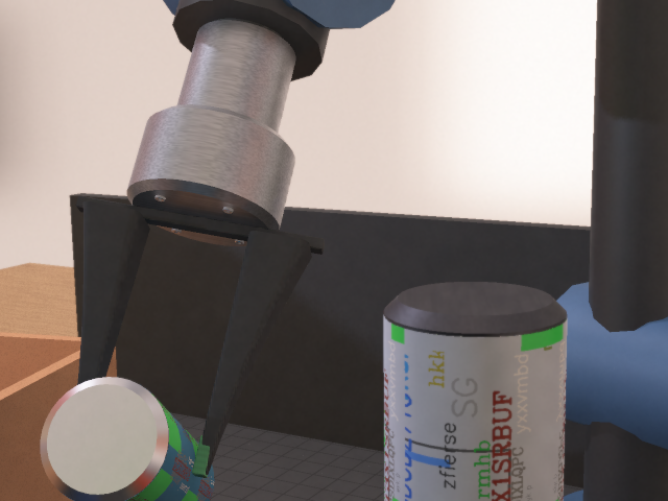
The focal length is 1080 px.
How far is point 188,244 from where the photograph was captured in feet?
3.712

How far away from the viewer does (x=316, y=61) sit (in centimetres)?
58.1

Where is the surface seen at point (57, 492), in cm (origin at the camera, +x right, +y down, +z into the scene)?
(-18.5, 16.2, 72.9)

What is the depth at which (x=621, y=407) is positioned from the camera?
72.6 cm

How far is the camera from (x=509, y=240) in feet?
3.119

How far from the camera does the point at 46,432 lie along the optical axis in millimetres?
445

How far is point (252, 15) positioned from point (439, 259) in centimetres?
47.7

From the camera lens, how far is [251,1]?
21.32 inches

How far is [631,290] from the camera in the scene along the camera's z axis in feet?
2.368

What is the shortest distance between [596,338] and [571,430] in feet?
0.764

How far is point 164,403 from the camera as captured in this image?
46.58 inches

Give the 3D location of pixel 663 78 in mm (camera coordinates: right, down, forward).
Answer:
(213, -111, 692)

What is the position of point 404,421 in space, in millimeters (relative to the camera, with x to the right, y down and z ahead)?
(20, 48, 303)

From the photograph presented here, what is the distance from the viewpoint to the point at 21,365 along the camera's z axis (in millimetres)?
813
